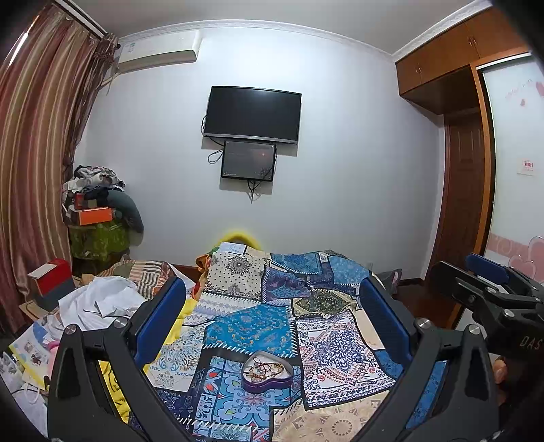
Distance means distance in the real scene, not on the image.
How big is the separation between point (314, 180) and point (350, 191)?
0.339 metres

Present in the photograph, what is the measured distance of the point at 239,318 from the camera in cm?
50.6

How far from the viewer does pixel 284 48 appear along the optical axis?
143.5cm

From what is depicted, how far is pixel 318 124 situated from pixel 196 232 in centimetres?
135.4

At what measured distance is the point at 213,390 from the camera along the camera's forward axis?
0.280 metres

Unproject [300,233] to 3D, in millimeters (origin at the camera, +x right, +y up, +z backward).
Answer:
(234, -115, -1745)

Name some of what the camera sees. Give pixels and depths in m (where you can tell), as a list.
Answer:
- patchwork bedspread (258, 326): 0.490 m
- red box (51, 275)
- TV (253, 113): 1.467 m
- striped curtain (34, 153)
- purple heart-shaped tin (267, 372): 0.320 m
- wooden wardrobe (466, 169)

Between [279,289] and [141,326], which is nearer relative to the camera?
[141,326]

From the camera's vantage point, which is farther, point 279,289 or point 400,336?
point 279,289

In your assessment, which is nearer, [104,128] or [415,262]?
[104,128]

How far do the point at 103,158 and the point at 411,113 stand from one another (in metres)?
3.141

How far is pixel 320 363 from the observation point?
0.335 meters

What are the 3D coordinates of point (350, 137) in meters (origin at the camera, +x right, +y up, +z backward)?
(0.679, 0.714, -1.639)

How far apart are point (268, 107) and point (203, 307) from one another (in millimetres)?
1452

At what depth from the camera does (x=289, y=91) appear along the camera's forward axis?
1523mm

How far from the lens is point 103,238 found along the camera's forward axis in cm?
114.5

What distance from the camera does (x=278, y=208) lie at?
1.689 metres

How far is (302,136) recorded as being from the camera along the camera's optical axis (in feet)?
5.256
